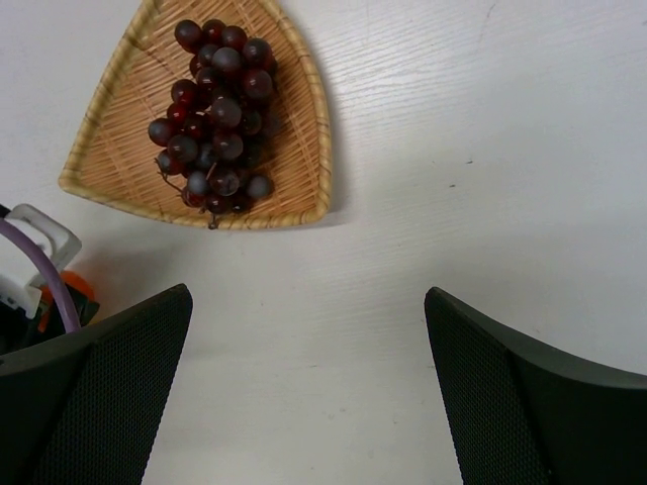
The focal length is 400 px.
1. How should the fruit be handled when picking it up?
Hold it gently, preferably by the stem, so that it isn't crushed.
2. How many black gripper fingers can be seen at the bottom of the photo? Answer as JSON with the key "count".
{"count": 2}
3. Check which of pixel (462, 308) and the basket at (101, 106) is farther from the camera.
basket at (101, 106)
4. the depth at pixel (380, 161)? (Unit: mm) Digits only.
323
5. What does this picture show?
A bunch of dark red grapes lies in a tan woven basket on a pale, scuffed surface, with a gripper's black fingers reaching in from the bottom.
